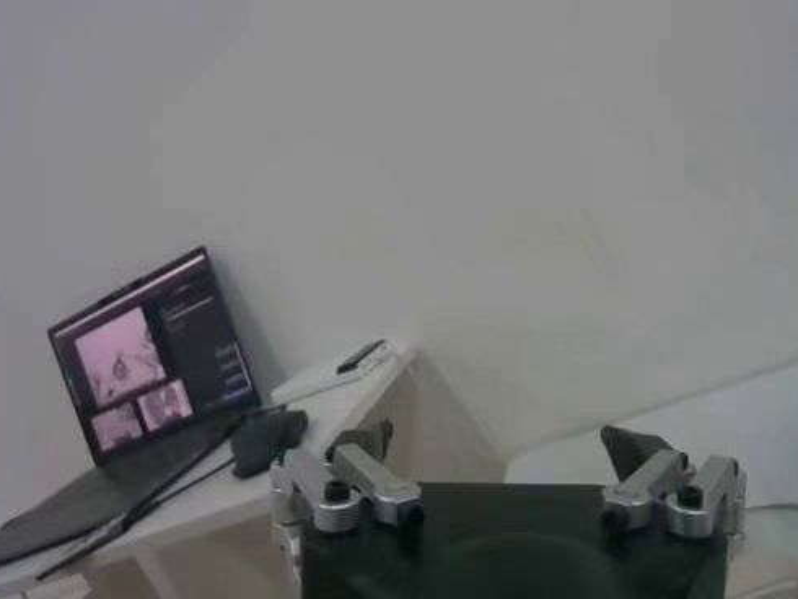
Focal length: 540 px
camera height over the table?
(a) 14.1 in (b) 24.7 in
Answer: a
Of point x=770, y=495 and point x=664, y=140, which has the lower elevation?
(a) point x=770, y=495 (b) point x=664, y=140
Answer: a
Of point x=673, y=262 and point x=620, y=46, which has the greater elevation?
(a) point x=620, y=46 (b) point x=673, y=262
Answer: a
